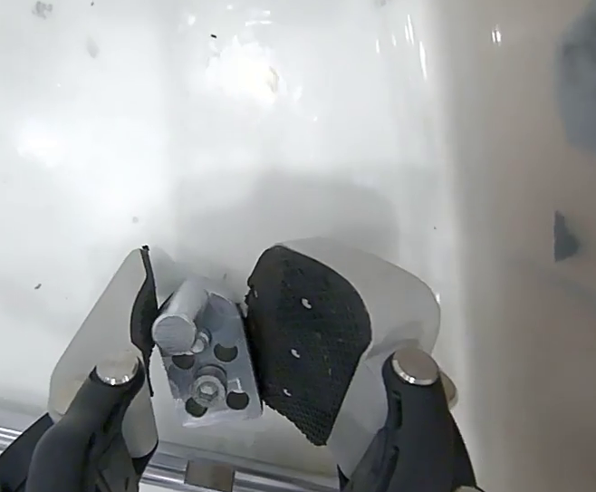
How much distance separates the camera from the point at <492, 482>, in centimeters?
Around 14.3 centimeters.

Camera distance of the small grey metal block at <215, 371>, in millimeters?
That's 112 millimeters.

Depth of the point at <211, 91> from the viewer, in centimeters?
12.1 centimeters, roughly.

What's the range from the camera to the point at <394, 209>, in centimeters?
Somewhere near 12.6 centimeters.

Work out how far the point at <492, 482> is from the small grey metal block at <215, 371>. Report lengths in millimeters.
Roughly 100 millimeters.

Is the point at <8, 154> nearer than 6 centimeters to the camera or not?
no

